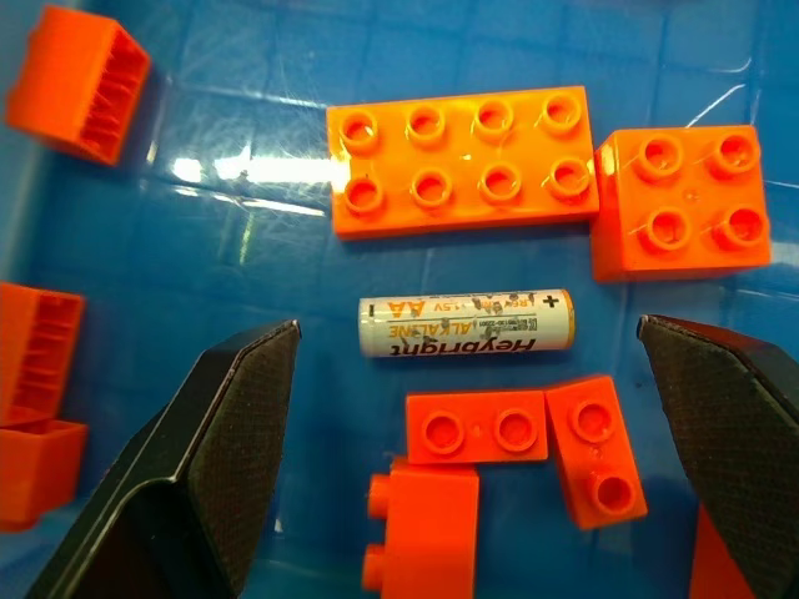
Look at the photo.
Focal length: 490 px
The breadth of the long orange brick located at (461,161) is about 3.1 centimeters.
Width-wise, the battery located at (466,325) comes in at 1.3 centimeters.
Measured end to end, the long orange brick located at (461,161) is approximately 6.1 centimeters.
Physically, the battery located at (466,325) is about 4.6 centimeters in length.
